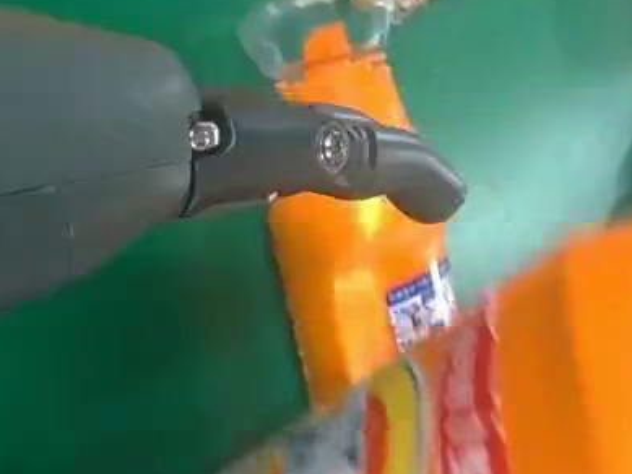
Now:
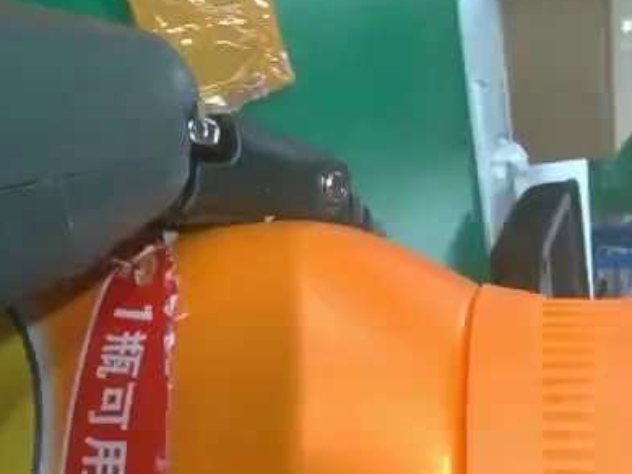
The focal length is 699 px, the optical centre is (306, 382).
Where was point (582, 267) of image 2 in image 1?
out of view
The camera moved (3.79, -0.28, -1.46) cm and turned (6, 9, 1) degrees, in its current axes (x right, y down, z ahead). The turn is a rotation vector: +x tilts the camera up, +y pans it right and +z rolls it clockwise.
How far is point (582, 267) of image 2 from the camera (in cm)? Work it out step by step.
Same point in image 1: out of view, so can't triangulate
Estimated depth ≈ 99.1 cm
